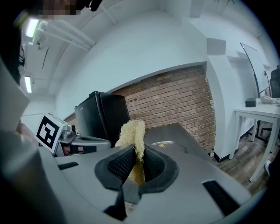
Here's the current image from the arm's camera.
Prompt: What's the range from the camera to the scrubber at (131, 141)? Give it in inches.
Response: roughly 4.4 inches

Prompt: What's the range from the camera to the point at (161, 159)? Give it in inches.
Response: roughly 2.4 inches

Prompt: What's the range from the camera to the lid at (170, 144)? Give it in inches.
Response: roughly 16.0 inches

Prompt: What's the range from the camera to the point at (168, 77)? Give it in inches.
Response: roughly 31.1 inches

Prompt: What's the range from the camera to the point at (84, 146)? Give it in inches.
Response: roughly 4.6 inches

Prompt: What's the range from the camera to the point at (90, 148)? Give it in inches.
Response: roughly 4.9 inches

